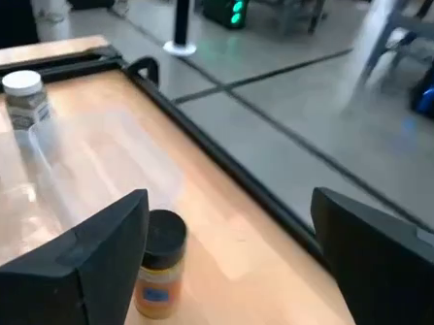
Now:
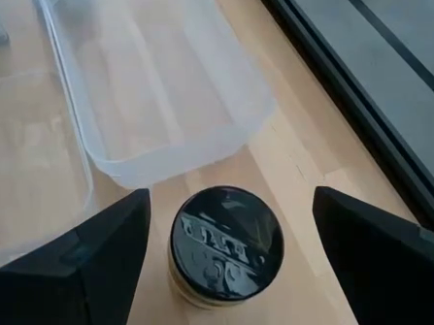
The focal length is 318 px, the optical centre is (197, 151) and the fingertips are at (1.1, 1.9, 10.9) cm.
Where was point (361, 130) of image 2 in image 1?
[248, 191]
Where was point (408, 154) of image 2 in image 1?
[279, 202]
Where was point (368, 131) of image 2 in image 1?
[252, 191]
